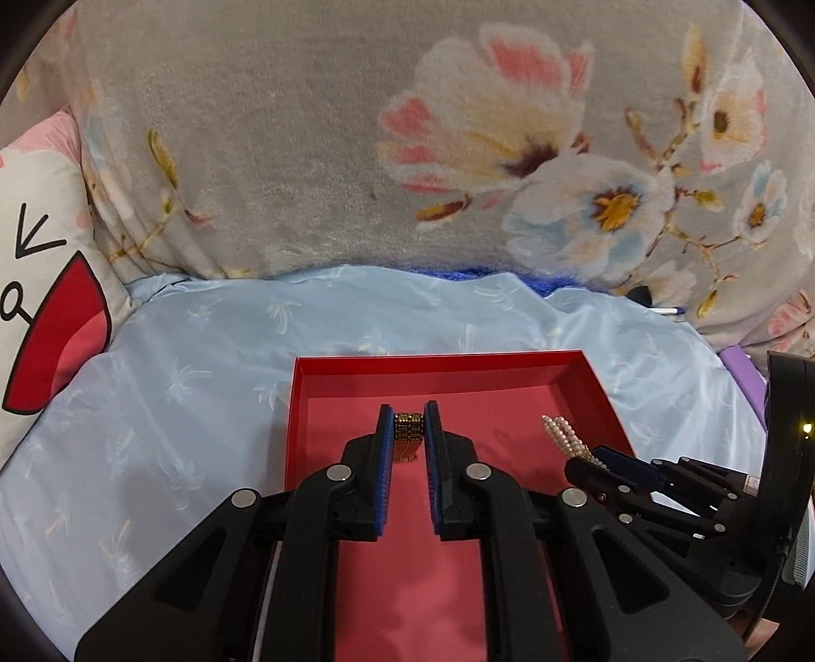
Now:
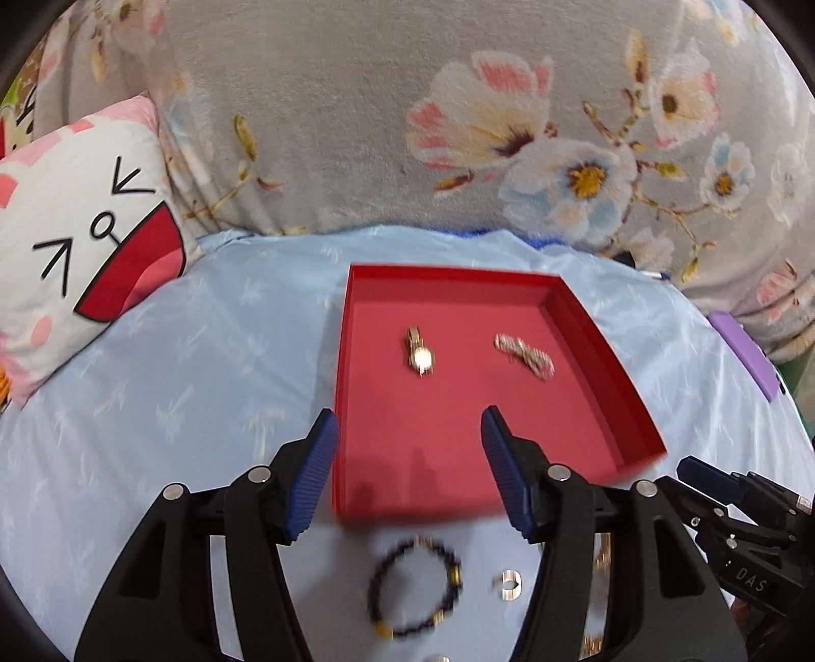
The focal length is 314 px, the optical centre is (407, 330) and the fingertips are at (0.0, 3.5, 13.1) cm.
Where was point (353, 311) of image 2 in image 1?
[301, 420]
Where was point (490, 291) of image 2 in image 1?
[490, 376]
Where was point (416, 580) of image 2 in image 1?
out of view
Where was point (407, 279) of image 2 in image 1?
[371, 373]
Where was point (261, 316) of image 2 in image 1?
[192, 420]
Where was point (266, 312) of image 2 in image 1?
[198, 415]
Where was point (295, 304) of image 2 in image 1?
[233, 401]
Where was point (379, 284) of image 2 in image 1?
[335, 382]
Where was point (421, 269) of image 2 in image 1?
[391, 360]
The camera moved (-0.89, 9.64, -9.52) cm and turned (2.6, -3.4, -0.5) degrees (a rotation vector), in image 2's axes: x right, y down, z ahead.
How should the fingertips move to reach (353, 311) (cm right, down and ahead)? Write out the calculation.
In image 1: (301, 420)
Lens distortion: small
Without the rotation = (301, 420) rotated by (-2.6, 3.4, 0.5) degrees = (319, 433)
Parallax in y = 433 - 311 = 122 px
Pixels from centre = 433 - 330 = 103 px
Depth = (focal length * move down - pixels from centre * move ahead) / parallax = (314 * 9.64 - 103 * (-9.52)) / 122 = (3026.96 - (-980.56)) / 122 = 4007.52 / 122 = 32.8 cm
Right of the camera ~ -5.8 cm
Down from the camera ~ -2.1 cm
From the fingertips = (right, down, depth) - fingertips = (-5.8, -2.1, 32.8) - (0.0, 3.5, 13.1) = (-5.8, -5.6, 19.7) cm
Between the fingers? no
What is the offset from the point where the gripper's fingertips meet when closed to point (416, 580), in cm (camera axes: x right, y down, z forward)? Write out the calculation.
In image 1: out of view, so can't triangulate
Depth by eye ~ 14.5 cm
Right of the camera ~ 0.5 cm
Down from the camera ~ 15.1 cm
From the fingertips = (right, down, depth) - fingertips = (0.5, 15.1, 14.5) - (0.0, 3.5, 13.1) = (0.5, 11.6, 1.4) cm
Between the fingers? no
